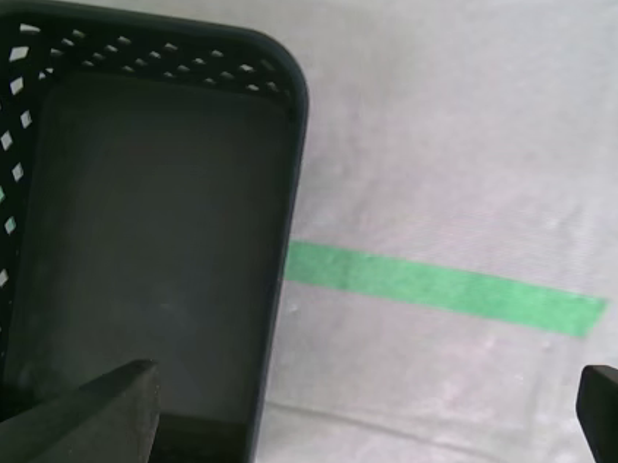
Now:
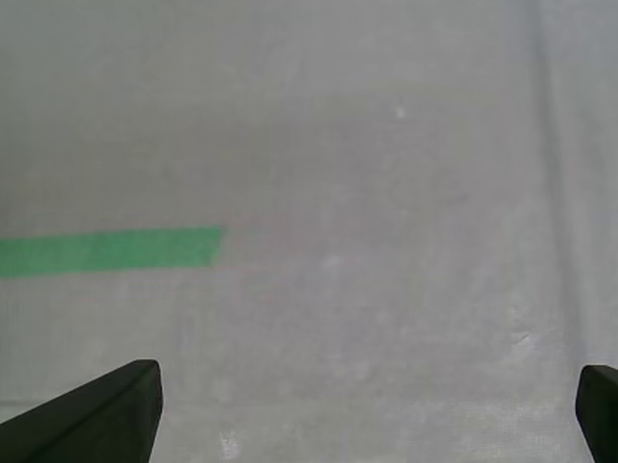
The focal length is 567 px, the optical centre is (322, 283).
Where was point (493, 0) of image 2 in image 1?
out of view
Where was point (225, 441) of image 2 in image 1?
out of view
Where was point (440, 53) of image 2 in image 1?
out of view
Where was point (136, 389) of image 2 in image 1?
on the gripper
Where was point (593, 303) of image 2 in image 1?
out of view
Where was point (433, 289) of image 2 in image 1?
out of view
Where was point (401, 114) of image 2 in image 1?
out of view
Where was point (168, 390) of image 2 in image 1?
[512, 449]
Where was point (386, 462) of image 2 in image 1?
out of view
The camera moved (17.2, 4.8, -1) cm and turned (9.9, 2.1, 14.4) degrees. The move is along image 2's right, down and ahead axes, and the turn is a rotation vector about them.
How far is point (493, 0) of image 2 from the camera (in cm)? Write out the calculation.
Same point in image 1: out of view, so can't triangulate
Depth: about 28.8 cm
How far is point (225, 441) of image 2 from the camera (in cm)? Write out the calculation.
Same point in image 1: out of view, so can't triangulate
Depth: about 25.6 cm
